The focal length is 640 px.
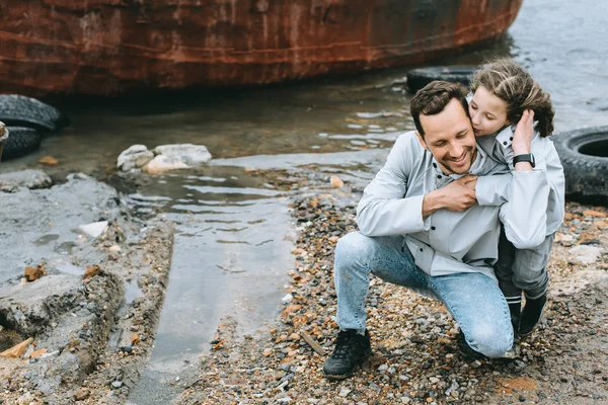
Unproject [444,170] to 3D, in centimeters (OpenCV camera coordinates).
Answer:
(69, -16, 318)

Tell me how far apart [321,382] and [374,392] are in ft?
1.02

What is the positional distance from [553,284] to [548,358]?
0.91 metres

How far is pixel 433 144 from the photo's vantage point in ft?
10.00

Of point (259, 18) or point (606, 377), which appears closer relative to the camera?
point (606, 377)

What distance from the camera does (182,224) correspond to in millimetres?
5934

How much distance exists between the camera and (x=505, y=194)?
302 centimetres

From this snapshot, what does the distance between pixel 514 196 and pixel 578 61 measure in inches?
432

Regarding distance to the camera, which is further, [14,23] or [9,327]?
[14,23]

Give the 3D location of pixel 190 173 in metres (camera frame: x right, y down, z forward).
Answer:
(-1.26, -0.32, 7.11)

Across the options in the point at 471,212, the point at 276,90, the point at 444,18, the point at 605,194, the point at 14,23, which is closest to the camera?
the point at 471,212

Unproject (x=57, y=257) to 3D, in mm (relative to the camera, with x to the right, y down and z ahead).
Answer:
(-1998, 447, 5211)

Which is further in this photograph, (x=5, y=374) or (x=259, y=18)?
(x=259, y=18)

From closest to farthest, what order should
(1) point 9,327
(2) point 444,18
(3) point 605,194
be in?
1. (1) point 9,327
2. (3) point 605,194
3. (2) point 444,18

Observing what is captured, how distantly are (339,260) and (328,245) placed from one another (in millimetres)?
1878

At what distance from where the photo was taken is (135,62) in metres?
9.02

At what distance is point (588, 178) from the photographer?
18.6 ft

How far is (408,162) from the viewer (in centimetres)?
329

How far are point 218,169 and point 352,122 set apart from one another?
255 centimetres

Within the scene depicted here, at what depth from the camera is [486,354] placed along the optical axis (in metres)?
3.11

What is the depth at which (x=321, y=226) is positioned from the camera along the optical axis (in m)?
5.61

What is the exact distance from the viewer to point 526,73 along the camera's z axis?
3.08m

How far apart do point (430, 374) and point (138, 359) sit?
1.81 meters
